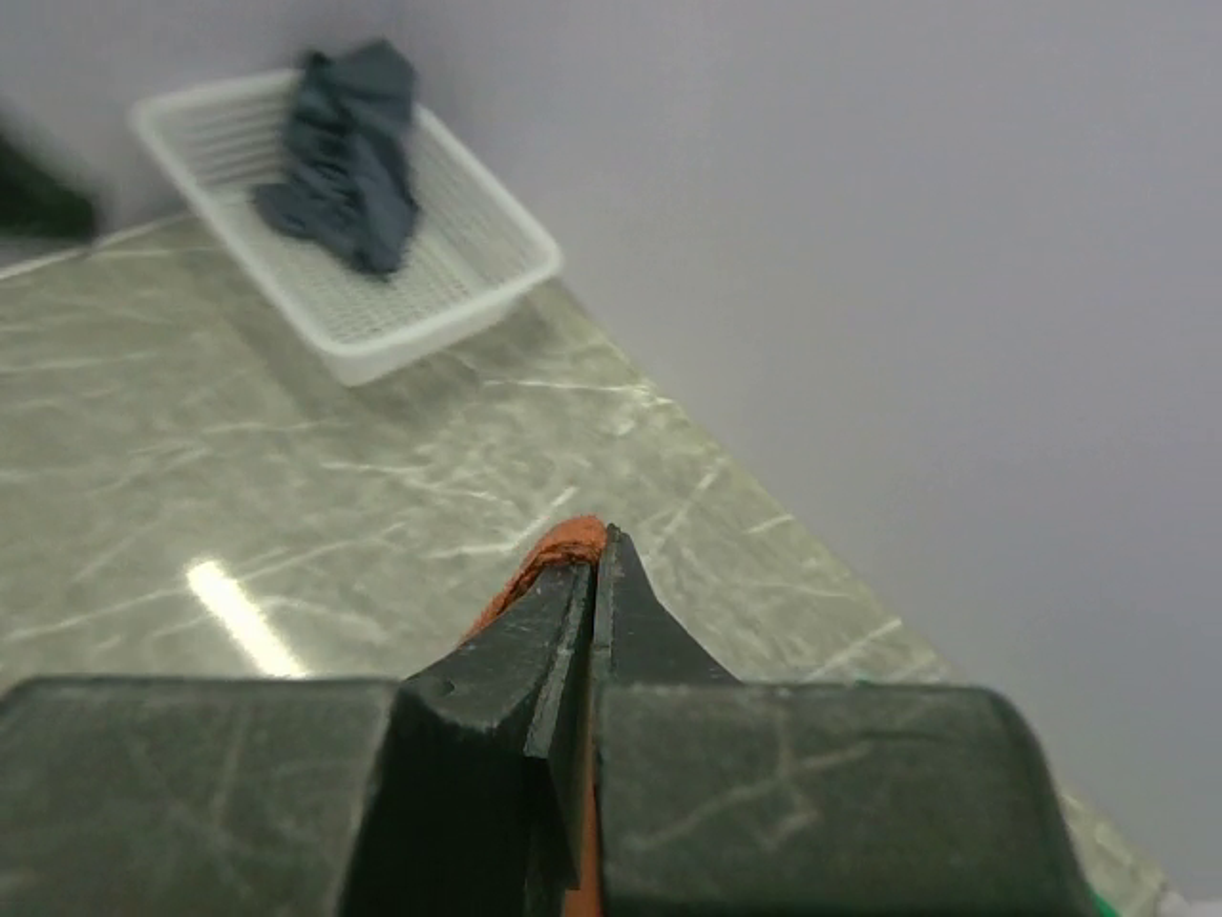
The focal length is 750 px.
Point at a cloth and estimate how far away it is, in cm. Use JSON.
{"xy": [346, 199], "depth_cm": 76.9}
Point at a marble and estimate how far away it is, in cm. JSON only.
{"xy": [218, 511], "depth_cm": 60.8}
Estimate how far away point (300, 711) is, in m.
0.033
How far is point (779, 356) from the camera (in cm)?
70.3
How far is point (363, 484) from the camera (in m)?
0.660
